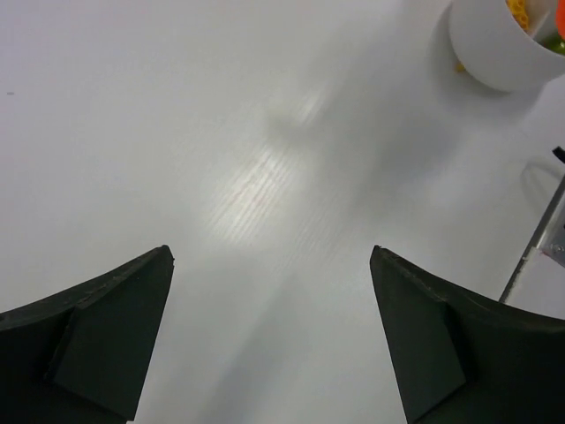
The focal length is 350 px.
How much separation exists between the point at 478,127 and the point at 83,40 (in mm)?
439

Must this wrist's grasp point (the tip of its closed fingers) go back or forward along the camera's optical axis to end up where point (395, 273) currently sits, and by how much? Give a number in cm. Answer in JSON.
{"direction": "back", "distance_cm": 3.4}

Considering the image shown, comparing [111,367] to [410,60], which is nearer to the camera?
[111,367]

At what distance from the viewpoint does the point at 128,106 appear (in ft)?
1.122

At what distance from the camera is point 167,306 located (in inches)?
12.94

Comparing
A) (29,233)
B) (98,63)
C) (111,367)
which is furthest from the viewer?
(98,63)

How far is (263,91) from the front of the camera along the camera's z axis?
1.201 ft

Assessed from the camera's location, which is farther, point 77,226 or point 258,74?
point 258,74

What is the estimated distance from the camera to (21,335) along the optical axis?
6.6 cm

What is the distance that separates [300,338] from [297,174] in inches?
6.58

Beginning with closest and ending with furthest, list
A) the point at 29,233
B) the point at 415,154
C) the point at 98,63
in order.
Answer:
the point at 29,233 < the point at 98,63 < the point at 415,154

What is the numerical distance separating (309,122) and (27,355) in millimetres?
337

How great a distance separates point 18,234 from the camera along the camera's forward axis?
1.032 feet

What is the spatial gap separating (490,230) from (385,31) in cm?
26.0

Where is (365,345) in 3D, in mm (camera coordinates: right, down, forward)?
(82, 138, 356)

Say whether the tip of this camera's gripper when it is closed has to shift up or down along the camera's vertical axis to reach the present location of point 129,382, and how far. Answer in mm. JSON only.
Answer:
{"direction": "down", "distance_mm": 35}

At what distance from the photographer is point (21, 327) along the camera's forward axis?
68mm

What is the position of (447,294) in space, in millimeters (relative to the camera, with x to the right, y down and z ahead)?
(42, 21, 90)

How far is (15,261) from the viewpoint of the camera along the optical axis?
0.312 meters

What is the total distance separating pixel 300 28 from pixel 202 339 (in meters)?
0.343

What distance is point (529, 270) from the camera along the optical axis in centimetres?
39.1

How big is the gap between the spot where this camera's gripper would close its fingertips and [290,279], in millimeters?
208

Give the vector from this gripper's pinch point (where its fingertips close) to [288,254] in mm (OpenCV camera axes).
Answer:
(9, 25, 204)

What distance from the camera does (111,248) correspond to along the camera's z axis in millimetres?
326

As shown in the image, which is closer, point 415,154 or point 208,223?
point 208,223

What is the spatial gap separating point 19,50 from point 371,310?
17.04 inches

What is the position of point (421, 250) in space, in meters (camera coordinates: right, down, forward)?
(0.148, 0.042, 0.377)
